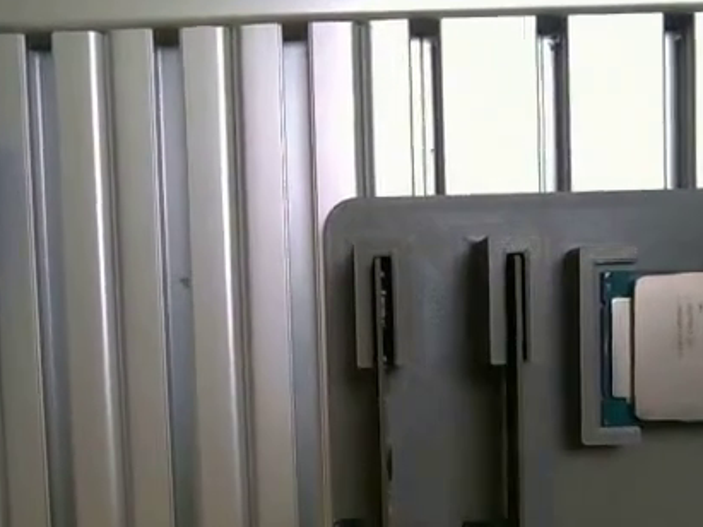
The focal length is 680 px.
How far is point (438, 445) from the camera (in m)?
0.208
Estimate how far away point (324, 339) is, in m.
0.213
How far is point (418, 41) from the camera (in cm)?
21.5
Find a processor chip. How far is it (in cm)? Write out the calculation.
Pixel: (697, 332)
Opposite edges: (698, 272), (698, 420)
Span in the image = 420 - 272 = 148 px
Physical span ≈ 4.2 cm
Depth = focal length · physical span / span in the image = 680 · 4.2 / 148 = 19.3 cm
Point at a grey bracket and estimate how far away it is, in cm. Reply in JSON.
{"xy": [590, 259], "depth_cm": 19.4}
